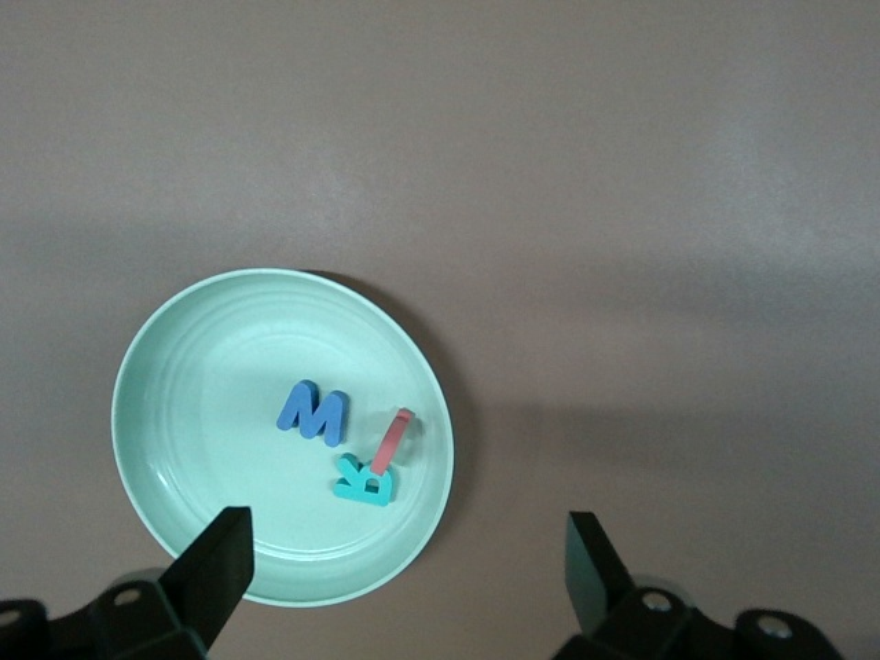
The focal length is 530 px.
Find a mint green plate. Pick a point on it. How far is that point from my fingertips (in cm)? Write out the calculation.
Where the fingertips would meet: at (410, 537), depth ≈ 16.4 cm
Mint green plate: at (209, 371), depth ≈ 31.9 cm
Ahead = object depth − fingertip depth = 31.9 − 16.4 = 15.5 cm
Right of the fingertips ≈ -13.0 cm
Down from the fingertips ≈ -4.1 cm
Straight-line distance = √(ahead² + right² + down²) = √(15.5² + (-13.0)² + (-4.1)²) = 20.6 cm
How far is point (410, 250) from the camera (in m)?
0.299
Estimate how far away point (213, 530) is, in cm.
13.8
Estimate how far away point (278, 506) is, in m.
0.329
